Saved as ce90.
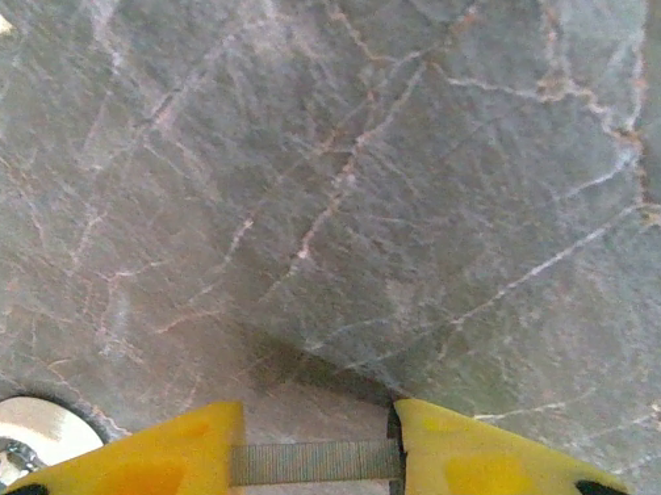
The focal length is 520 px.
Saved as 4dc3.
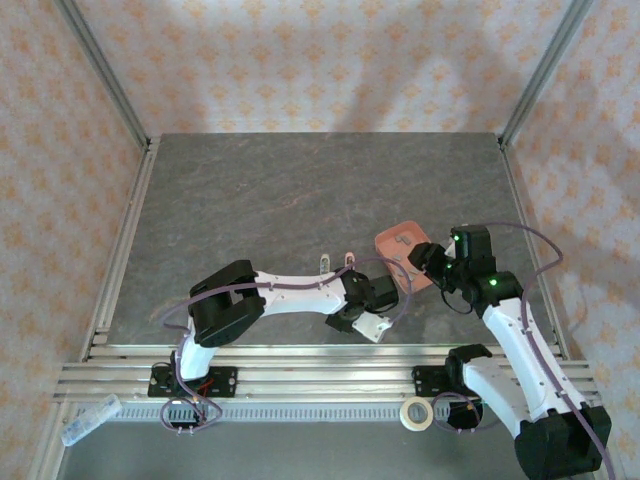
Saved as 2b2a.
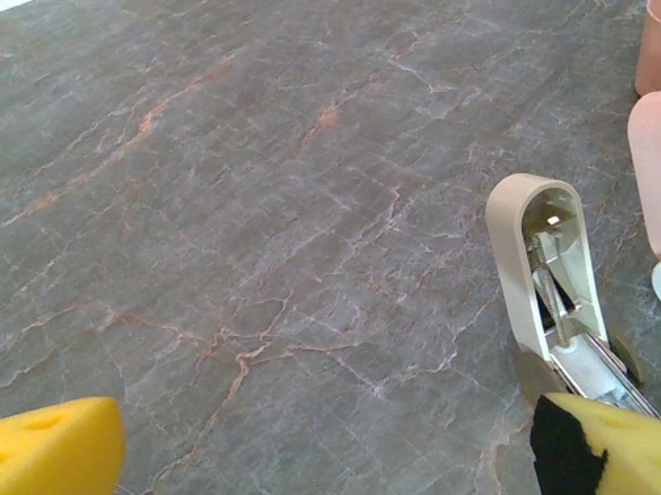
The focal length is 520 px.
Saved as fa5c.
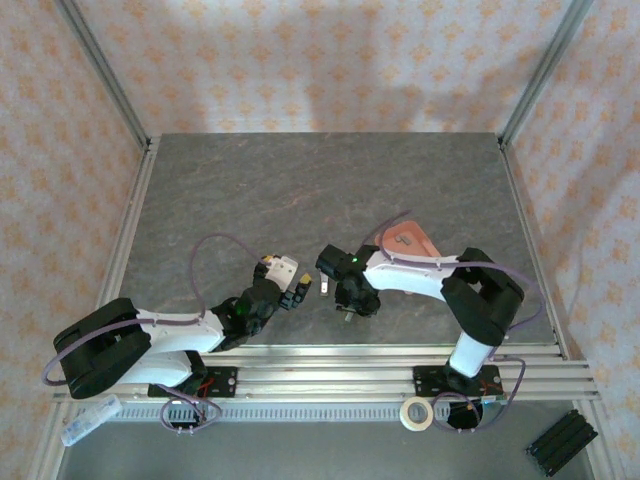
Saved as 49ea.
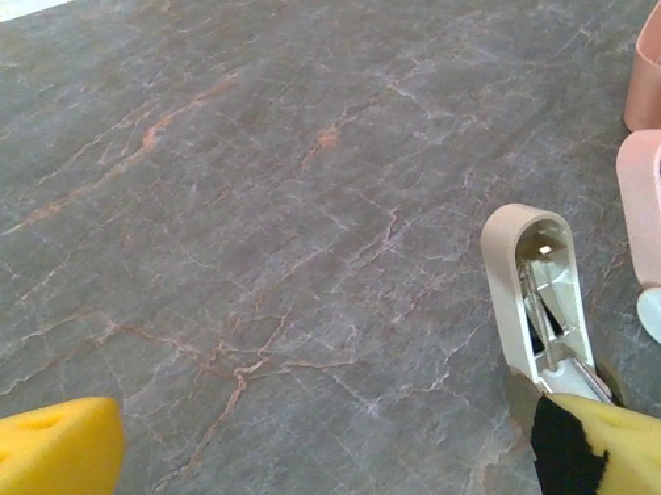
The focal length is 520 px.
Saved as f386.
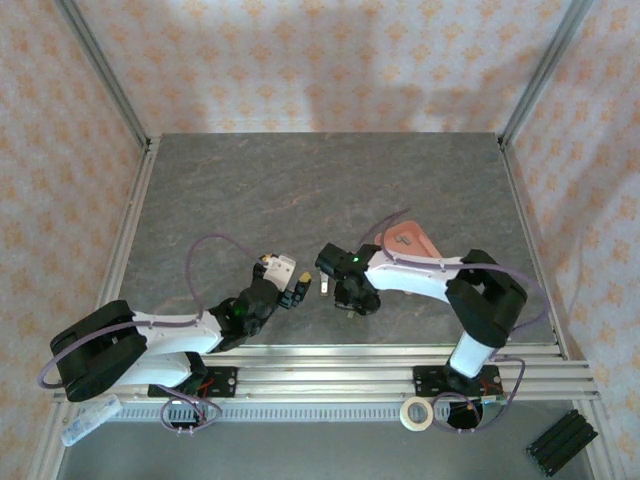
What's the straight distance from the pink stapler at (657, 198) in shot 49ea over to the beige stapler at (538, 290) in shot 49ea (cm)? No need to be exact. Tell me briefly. Straight line: 5 centimeters.
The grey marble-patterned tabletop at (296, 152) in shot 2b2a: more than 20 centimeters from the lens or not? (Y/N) Y
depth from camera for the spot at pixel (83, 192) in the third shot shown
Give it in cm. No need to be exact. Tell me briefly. Maybe 28 centimeters.
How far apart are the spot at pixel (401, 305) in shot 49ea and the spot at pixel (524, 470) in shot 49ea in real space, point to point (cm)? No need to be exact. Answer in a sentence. I'd say 8 centimeters.
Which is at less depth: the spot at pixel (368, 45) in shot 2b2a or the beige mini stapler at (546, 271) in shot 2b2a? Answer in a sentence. The beige mini stapler at (546, 271) in shot 2b2a is nearer the lens.
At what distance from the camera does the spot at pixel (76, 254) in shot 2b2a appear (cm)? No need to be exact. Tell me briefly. 25 centimeters, roughly.
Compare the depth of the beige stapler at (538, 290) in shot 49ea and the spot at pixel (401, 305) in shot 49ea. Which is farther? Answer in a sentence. The spot at pixel (401, 305) in shot 49ea sits farther back.
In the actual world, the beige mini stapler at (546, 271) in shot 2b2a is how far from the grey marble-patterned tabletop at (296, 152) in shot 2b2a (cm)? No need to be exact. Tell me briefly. 16 centimeters
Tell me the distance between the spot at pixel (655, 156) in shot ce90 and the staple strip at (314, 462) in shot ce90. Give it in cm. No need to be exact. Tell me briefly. Roughly 7 centimeters.
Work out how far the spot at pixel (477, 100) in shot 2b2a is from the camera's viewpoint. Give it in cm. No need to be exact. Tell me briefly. Roughly 28 centimeters from the viewpoint.
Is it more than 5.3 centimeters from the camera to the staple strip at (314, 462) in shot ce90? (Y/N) Y
